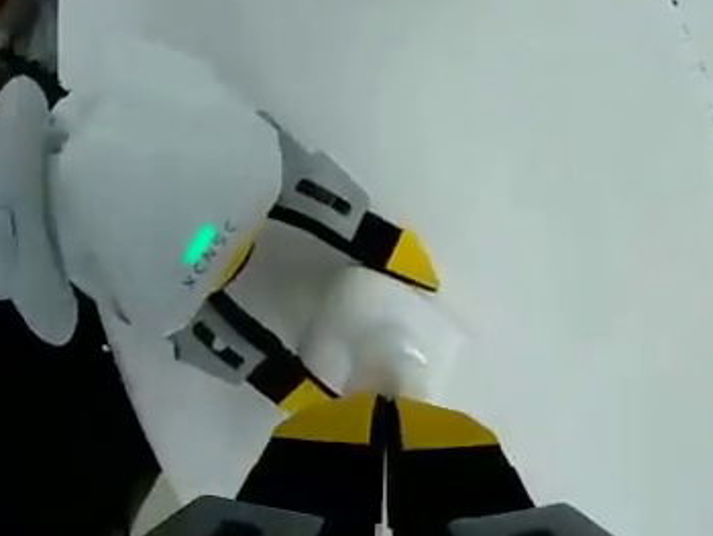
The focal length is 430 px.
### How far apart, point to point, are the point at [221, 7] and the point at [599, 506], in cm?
approx. 59.1 cm

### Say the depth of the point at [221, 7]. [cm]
approx. 31.3 cm

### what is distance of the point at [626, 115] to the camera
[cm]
approx. 30.7 cm

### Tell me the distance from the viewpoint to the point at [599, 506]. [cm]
approx. 33.1 cm

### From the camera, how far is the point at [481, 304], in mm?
approx. 322 mm

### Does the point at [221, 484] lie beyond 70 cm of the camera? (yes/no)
no

